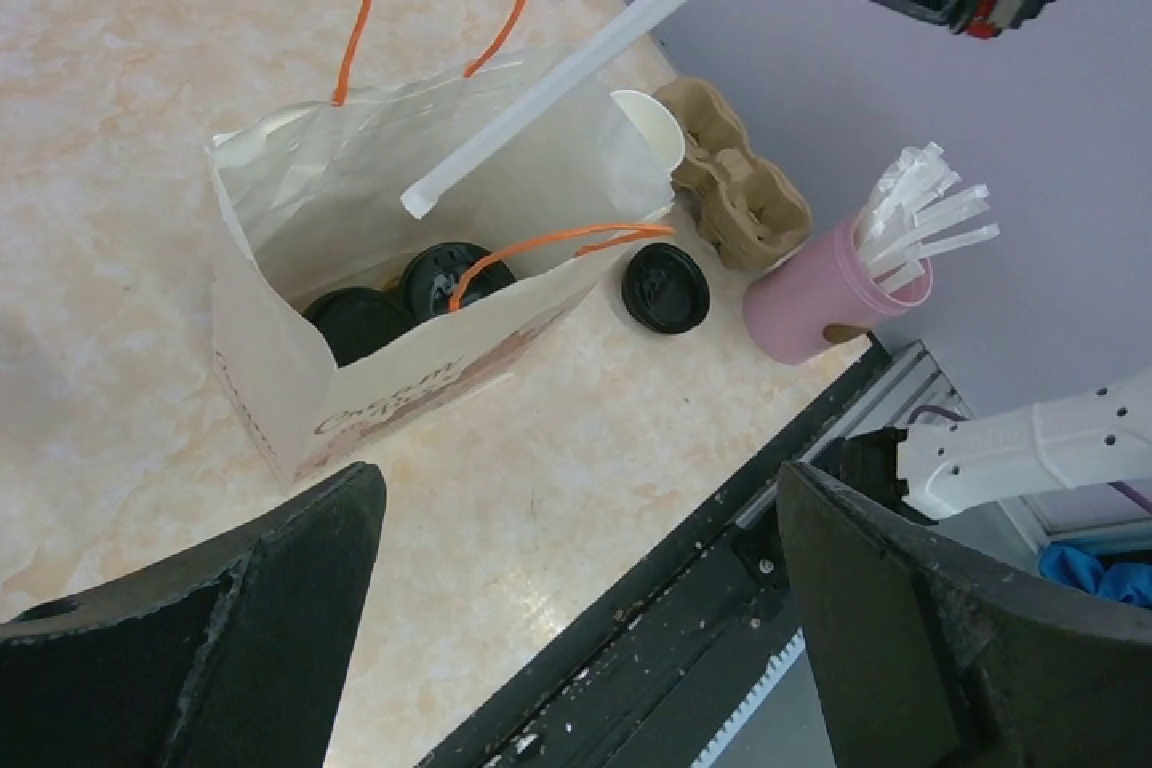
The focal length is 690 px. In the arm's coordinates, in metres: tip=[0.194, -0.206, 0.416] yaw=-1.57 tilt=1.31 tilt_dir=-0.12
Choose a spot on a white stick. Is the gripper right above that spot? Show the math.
White stick: at (528, 104)
Spot straight below the gripper: (344, 620)
Offset right in the image ≈ 0.013 m
Offset up in the image ≈ 0.190 m
Image right, in the arm's axes = (cos(yaw), sin(yaw)) = (cos(-1.57), sin(-1.57)) = (0.001, -1.000)
Image up, in the arm's axes = (-sin(yaw), cos(yaw)) = (1.000, 0.001)
Move = offset right × image right + offset up × image up = 0.013 × (0.001, -1.000) + 0.190 × (1.000, 0.001) = (0.190, -0.013) m
New position = tip + move = (0.194, -0.206) + (0.190, -0.013) = (0.384, -0.219) m
Length of the move = √(0.190² + (-0.013)²) = 0.190 m
Lined up (within 0.02 m)? 0.190 ≥ 0.02, so no
